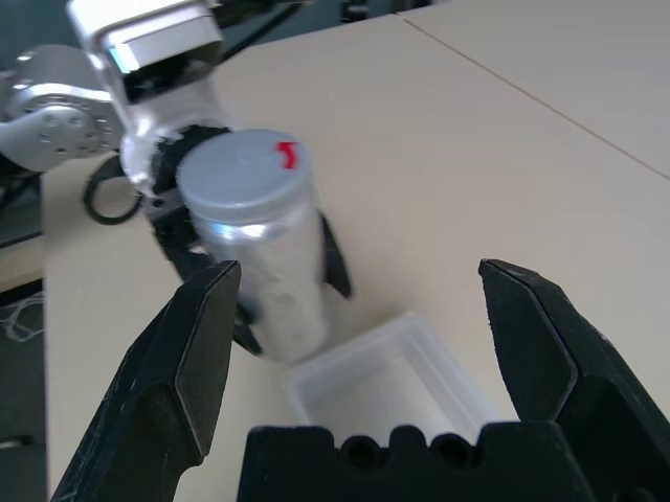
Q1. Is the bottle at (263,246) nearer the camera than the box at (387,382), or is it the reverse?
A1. bottle

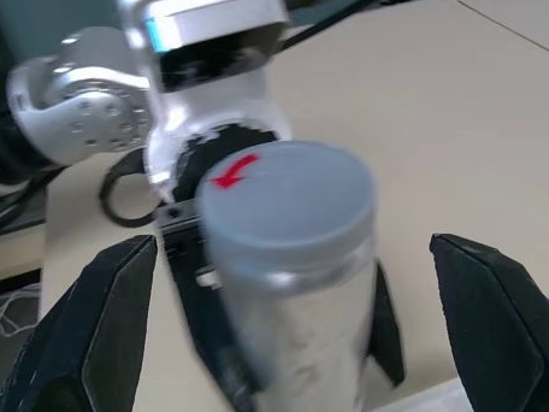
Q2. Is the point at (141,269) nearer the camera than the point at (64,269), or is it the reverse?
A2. point at (141,269)

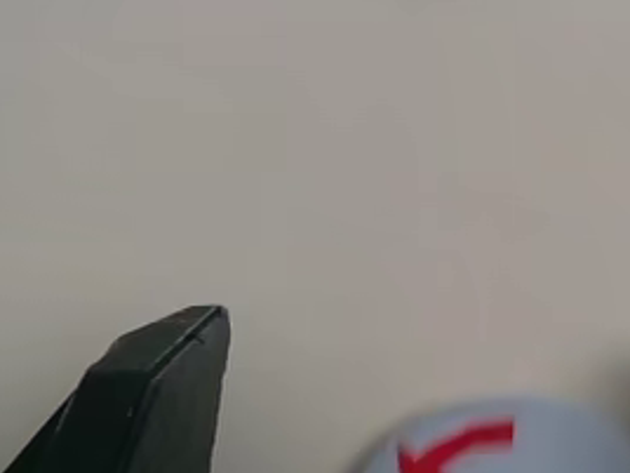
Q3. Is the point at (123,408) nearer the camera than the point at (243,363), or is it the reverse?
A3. point at (123,408)

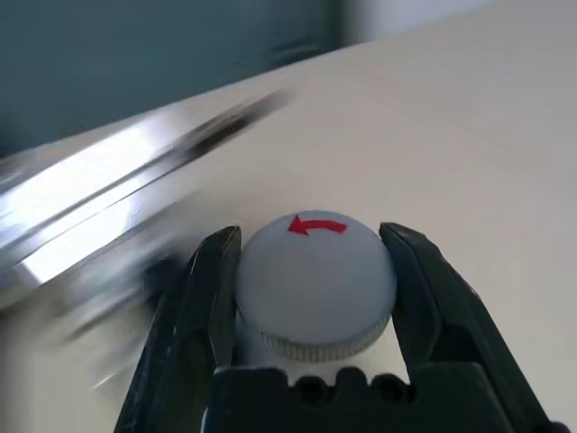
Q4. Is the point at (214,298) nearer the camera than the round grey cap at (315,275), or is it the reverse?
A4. point at (214,298)

